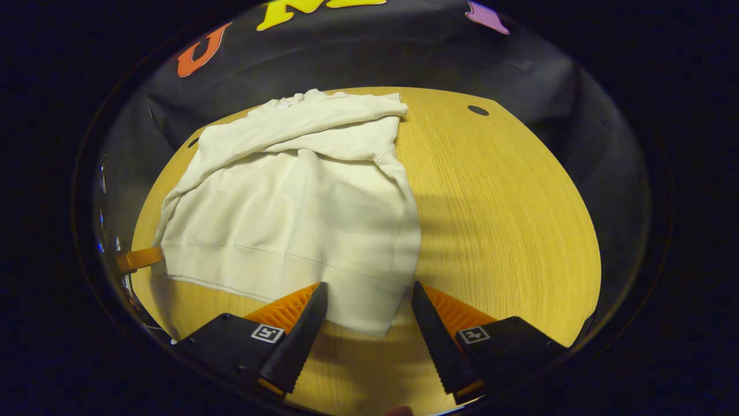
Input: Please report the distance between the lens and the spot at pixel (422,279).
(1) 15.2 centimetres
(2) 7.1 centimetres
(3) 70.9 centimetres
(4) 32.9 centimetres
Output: (1) 15.2 centimetres
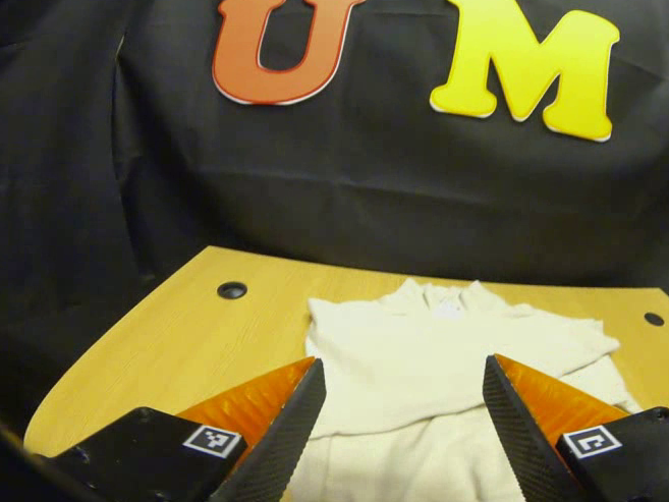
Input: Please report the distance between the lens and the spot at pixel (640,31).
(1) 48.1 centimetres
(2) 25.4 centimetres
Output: (2) 25.4 centimetres
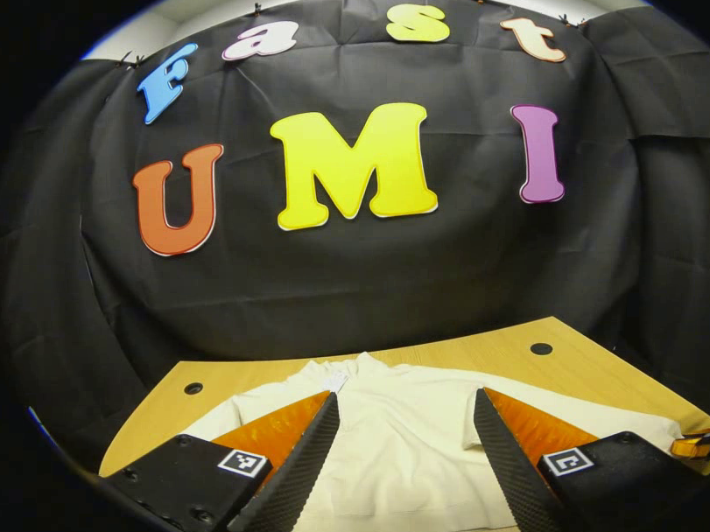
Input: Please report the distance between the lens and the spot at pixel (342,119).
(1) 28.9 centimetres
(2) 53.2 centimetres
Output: (2) 53.2 centimetres
